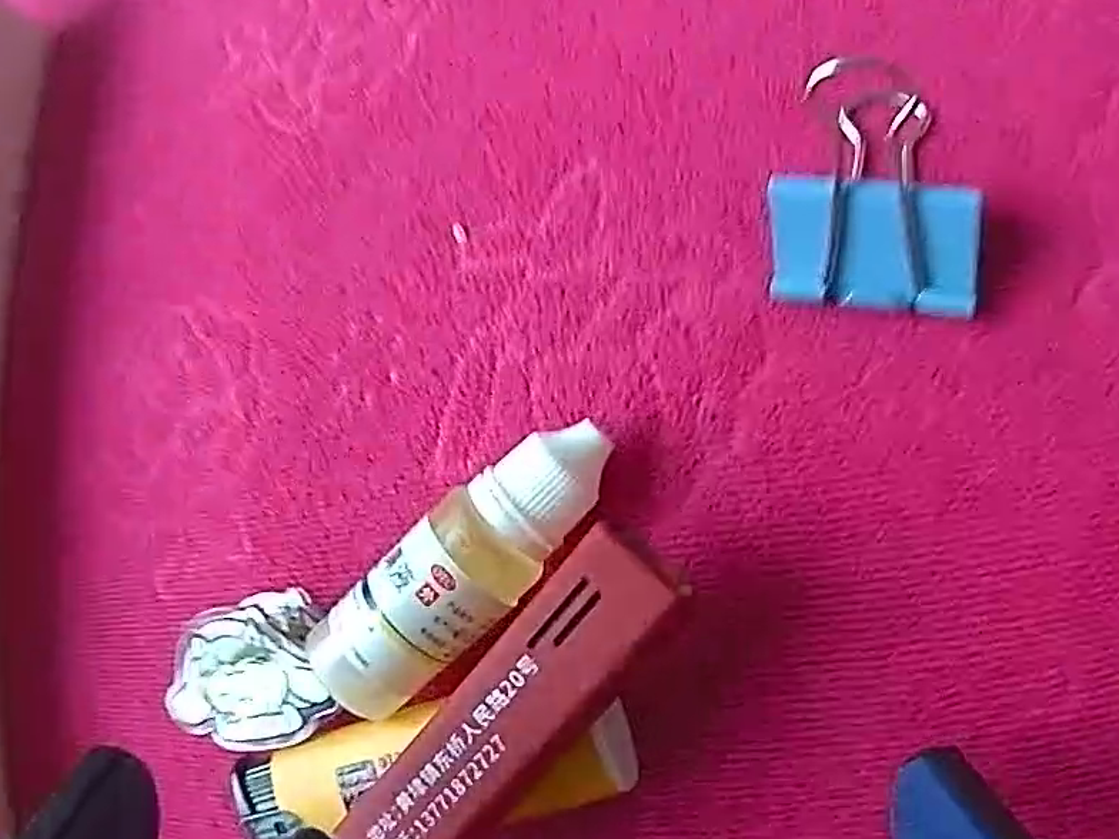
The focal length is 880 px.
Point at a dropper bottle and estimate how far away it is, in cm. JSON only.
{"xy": [473, 555], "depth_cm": 12.5}
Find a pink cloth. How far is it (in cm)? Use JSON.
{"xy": [1059, 550], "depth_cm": 10.7}
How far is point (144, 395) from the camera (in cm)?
18.0
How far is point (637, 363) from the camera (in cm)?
13.5
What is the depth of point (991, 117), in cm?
11.4
